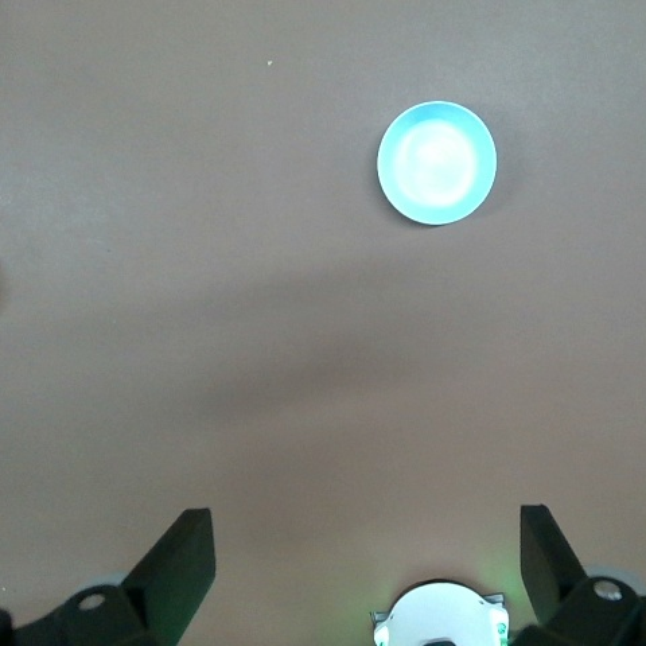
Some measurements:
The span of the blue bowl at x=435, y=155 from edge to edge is 12.2 centimeters.
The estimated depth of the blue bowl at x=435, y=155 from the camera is 55.6 centimeters.
